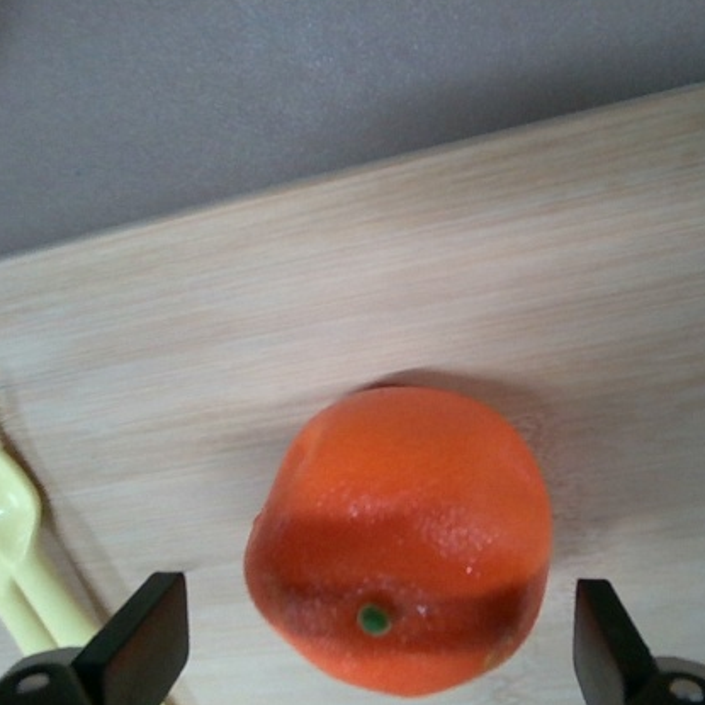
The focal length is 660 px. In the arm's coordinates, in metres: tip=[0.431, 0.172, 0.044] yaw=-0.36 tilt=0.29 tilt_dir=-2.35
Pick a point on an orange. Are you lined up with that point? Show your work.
Orange: at (398, 537)
Going straight down, the gripper lands at: (381, 614)
Error right in the image ≈ 0.008 m
Error up in the image ≈ 0.034 m
Image right, in the arm's axes = (cos(yaw), sin(yaw)) = (cos(-0.36), sin(-0.36)) = (0.936, -0.352)
Image up, in the arm's axes = (-sin(yaw), cos(yaw)) = (0.352, 0.936)
Move = error right * image right + error up * image up = 0.008 * (0.936, -0.352) + 0.034 * (0.352, 0.936) = (0.019, 0.029) m
Target = tip + move = (0.431, 0.172) + (0.019, 0.029) = (0.450, 0.201) m
Length of the move = sqrt(0.019^2 + 0.029^2) = 0.035 m
Lined up (within 0.02 m)? 0.035 >= 0.02, so no
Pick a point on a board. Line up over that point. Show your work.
Board: at (690, 327)
Going straight down, the gripper lands at: (381, 614)
Error right in the image ≈ 0.076 m
Error up in the image ≈ 0.065 m
Image right, in the arm's axes = (cos(yaw), sin(yaw)) = (cos(-0.36), sin(-0.36)) = (0.936, -0.352)
Image up, in the arm's axes = (-sin(yaw), cos(yaw)) = (0.352, 0.936)
Move = error right * image right + error up * image up = 0.076 * (0.936, -0.352) + 0.065 * (0.352, 0.936) = (0.094, 0.034) m
Target = tip + move = (0.431, 0.172) + (0.094, 0.034) = (0.525, 0.206) m
Length of the move = sqrt(0.094^2 + 0.034^2) = 0.100 m
Lined up already (within 0.02 m)? 0.100 >= 0.02, so no
